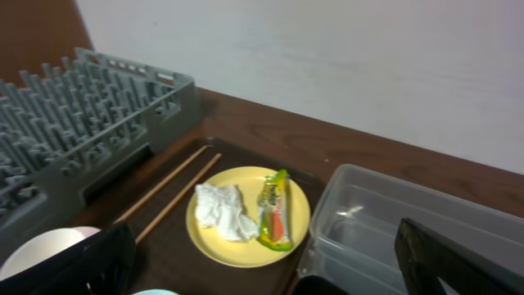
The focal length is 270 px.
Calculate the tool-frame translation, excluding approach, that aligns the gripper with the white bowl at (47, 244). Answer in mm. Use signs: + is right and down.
[-265, 176]
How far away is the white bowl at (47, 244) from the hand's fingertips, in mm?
363
